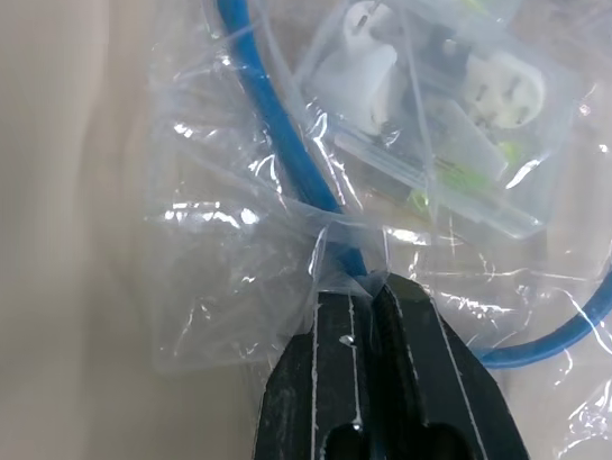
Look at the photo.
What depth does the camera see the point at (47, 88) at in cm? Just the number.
9.3
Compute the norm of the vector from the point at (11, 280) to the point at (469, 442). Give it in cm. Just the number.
8.5
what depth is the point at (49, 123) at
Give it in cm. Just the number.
9.2
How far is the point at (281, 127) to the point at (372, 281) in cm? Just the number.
3.4
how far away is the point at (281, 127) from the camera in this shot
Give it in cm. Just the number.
8.6
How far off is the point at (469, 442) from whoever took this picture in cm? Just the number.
5.4
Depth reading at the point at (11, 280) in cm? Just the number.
8.6
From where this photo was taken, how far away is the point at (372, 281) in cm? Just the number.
8.1
